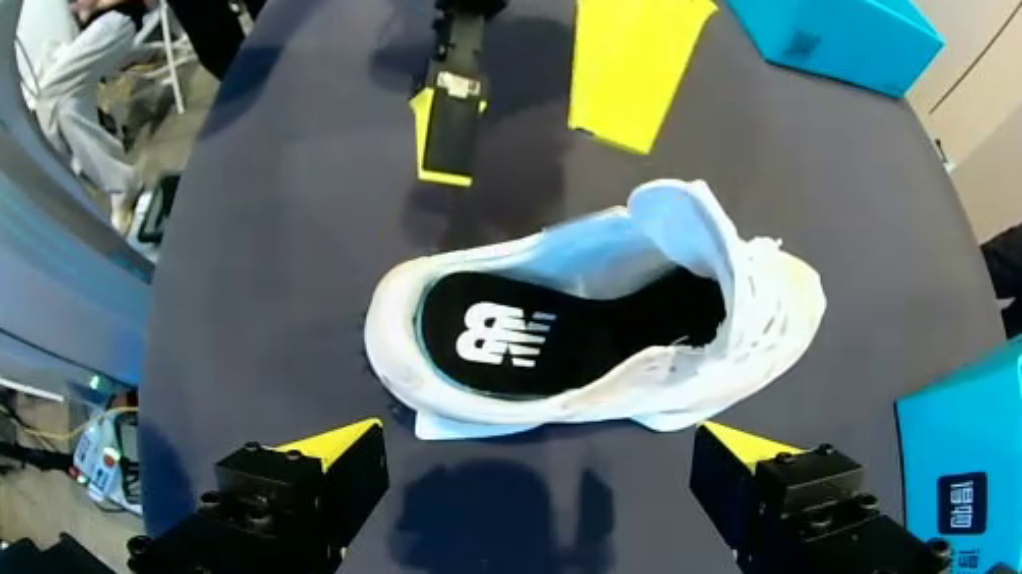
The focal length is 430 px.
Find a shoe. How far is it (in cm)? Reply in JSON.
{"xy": [550, 332], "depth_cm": 22.0}
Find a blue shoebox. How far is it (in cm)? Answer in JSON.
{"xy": [813, 5], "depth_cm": 33.6}
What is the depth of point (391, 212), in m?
0.302
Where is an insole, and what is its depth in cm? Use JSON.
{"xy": [505, 336], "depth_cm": 20.3}
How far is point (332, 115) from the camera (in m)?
0.336
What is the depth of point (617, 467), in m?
0.248
